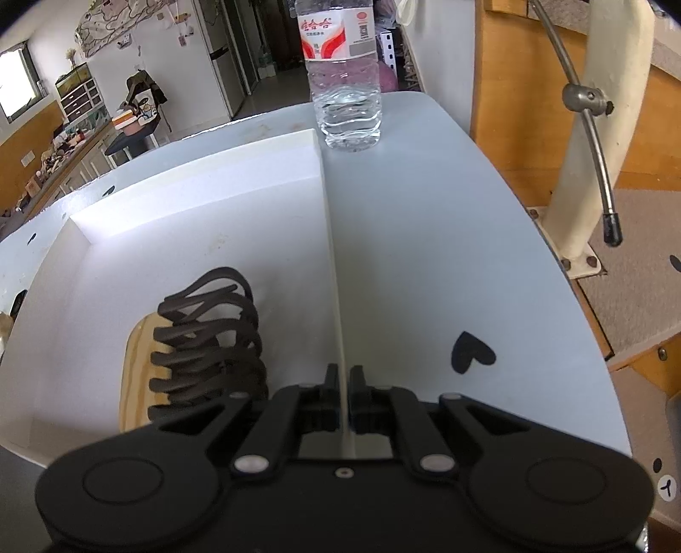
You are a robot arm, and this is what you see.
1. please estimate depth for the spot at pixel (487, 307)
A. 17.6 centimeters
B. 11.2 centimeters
A. 17.6 centimeters
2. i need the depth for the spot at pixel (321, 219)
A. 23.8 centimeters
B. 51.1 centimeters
A. 23.8 centimeters
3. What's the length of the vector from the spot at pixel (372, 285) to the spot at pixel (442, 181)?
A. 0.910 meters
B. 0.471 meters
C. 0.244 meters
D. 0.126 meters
D. 0.126 meters
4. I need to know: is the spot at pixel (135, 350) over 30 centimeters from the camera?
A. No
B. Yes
A. No
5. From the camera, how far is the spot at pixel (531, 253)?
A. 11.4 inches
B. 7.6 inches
B. 7.6 inches
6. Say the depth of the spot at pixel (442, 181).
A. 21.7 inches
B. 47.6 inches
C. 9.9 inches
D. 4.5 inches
C. 9.9 inches
